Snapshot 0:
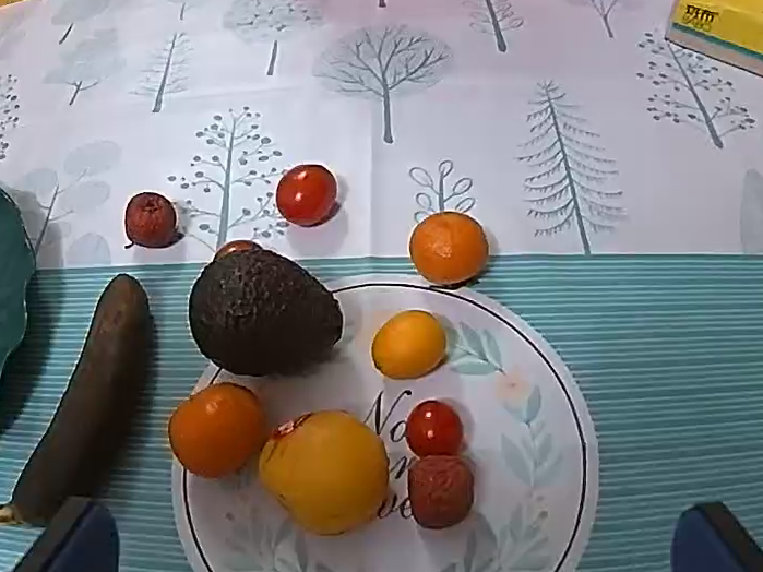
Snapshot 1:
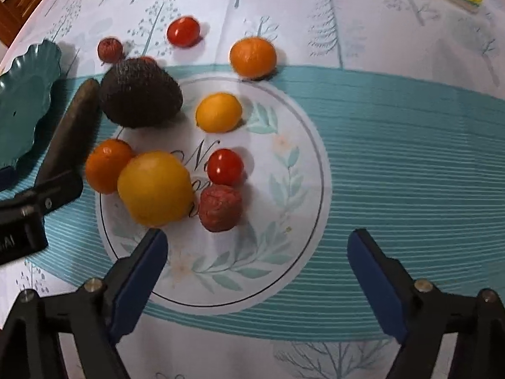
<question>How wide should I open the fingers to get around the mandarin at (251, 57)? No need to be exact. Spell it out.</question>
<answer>four centimetres</answer>
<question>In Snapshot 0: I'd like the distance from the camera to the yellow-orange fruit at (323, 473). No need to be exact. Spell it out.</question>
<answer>twenty-six centimetres</answer>
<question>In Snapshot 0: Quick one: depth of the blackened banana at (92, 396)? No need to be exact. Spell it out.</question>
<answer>twenty-nine centimetres</answer>
